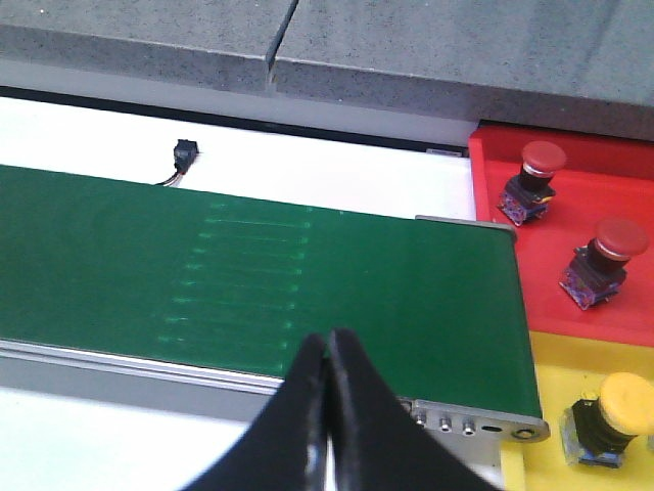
In gripper-forward terms, how far away is the yellow button at x=625, y=393 from the tips, in inches?
Answer:
about 6.0 inches
To grab the yellow button at x=625, y=393, do I steer left or right?
Answer:
right
What's the remaining forward stroke to the red button at x=544, y=155, in inches?
Answer:
about 13.5 inches
Tool frame: the yellow button at x=625, y=393's up/down offset from the tool axis, in inches?
Answer:
down 4.8 inches
